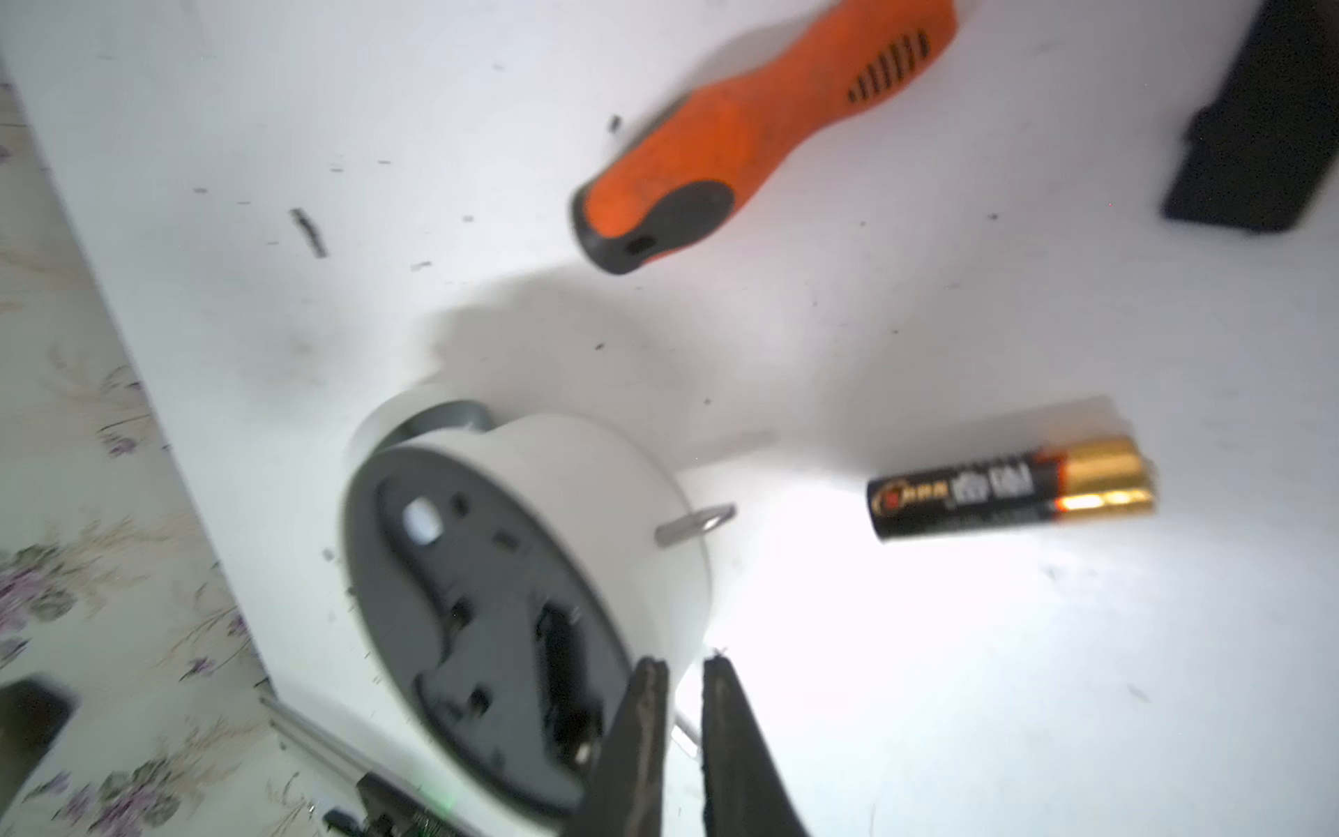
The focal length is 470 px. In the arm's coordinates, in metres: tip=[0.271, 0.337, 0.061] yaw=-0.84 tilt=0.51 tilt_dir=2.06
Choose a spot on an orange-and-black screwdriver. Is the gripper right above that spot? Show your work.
Orange-and-black screwdriver: at (754, 130)
Spot straight below the gripper: (759, 547)
Gap right in the picture ~ 0.000 m
Gap up in the picture ~ 0.097 m
Picture right, in the arm's axes = (cos(yaw), sin(yaw)) = (cos(-0.84), sin(-0.84)) = (0.667, -0.745)
Picture up, in the arm's axes = (-sin(yaw), cos(yaw)) = (0.745, 0.667)
Move = gap right * picture right + gap up * picture up = 0.000 * (0.667, -0.745) + 0.097 * (0.745, 0.667) = (0.072, 0.065) m
Target = tip + move = (0.271, 0.337) + (0.072, 0.065) = (0.343, 0.402) m
Length of the move = sqrt(0.072**2 + 0.065**2) = 0.097 m
Lined up (within 0.02 m)? 0.097 >= 0.02, so no
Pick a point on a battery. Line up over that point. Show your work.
Battery: at (1012, 492)
Spot straight below the gripper: (759, 547)
Gap right in the picture ~ 0.053 m
Gap up in the picture ~ 0.035 m
Picture right, in the arm's axes = (cos(yaw), sin(yaw)) = (cos(-0.84), sin(-0.84)) = (0.667, -0.745)
Picture up, in the arm's axes = (-sin(yaw), cos(yaw)) = (0.745, 0.667)
Move = gap right * picture right + gap up * picture up = 0.053 * (0.667, -0.745) + 0.035 * (0.745, 0.667) = (0.061, -0.016) m
Target = tip + move = (0.271, 0.337) + (0.061, -0.016) = (0.332, 0.321) m
Length of the move = sqrt(0.061**2 + (-0.016)**2) = 0.063 m
Lined up to begin with (within 0.02 m)? 0.063 >= 0.02, so no
